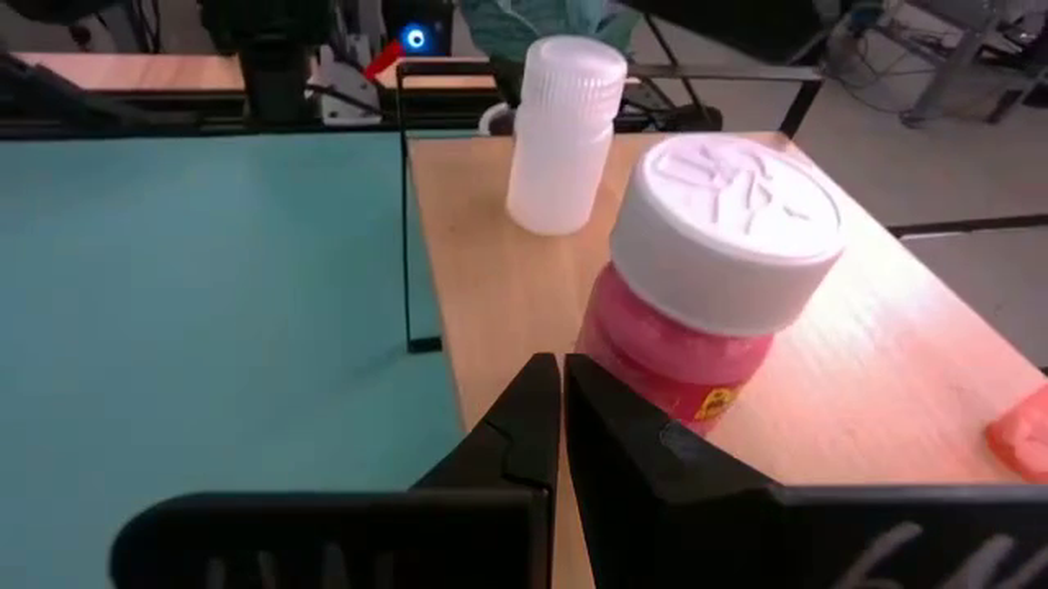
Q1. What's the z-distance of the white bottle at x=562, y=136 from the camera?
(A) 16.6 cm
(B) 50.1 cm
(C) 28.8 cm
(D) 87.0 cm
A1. (A) 16.6 cm

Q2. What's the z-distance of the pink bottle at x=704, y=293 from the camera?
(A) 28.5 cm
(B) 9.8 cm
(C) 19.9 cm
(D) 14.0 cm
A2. (B) 9.8 cm

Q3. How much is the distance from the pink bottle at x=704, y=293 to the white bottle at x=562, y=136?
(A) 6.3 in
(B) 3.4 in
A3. (B) 3.4 in

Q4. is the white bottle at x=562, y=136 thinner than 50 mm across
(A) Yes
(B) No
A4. (A) Yes

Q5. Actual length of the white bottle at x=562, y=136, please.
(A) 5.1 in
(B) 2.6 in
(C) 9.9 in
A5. (B) 2.6 in

